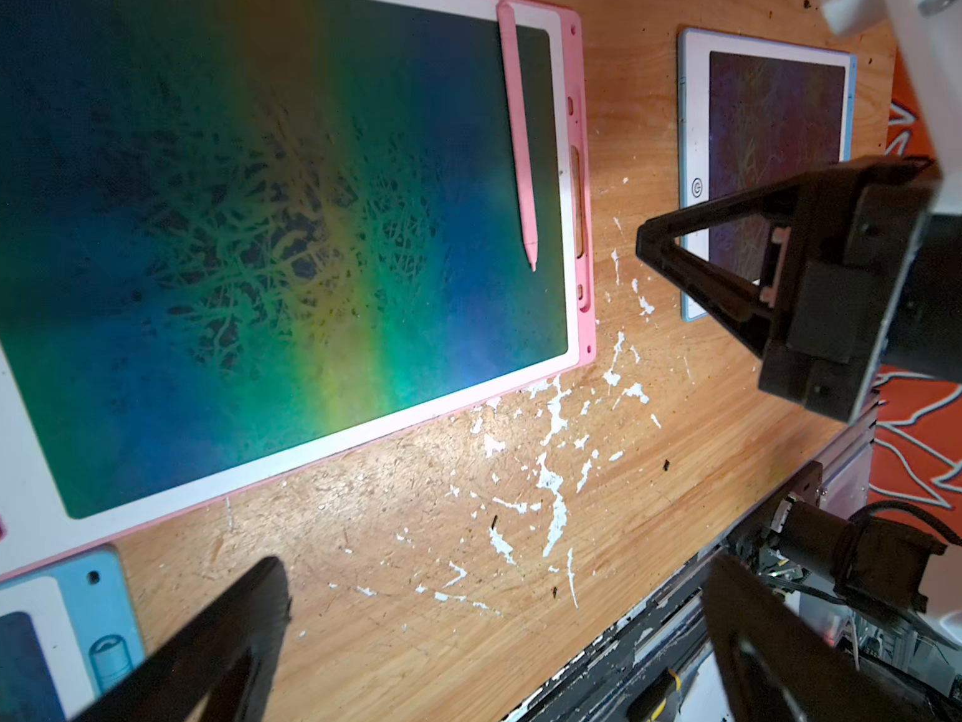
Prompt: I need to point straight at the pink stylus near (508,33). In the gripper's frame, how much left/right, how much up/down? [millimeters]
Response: right by 7 millimeters, then up by 122 millimeters

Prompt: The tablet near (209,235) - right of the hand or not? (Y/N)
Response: N

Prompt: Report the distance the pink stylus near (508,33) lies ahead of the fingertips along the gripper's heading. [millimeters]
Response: 190 millimeters

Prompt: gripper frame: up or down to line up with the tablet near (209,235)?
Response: up

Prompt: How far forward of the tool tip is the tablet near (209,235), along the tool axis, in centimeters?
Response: 9.4 centimeters

